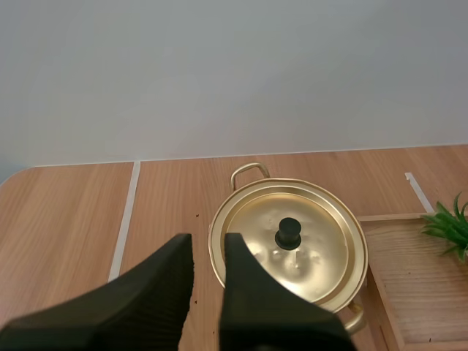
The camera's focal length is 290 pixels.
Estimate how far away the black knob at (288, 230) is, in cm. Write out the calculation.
Physical size ≈ 3.5 cm
Endpoints: (288, 217), (288, 250)
Size in pixels = 250 − 217 = 33 px
Depth = focal length × physical size ÷ size in pixels = 290 × 3.5 ÷ 33 = 30.8 cm
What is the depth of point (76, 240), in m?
0.395
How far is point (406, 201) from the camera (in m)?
0.427
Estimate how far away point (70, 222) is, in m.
0.414
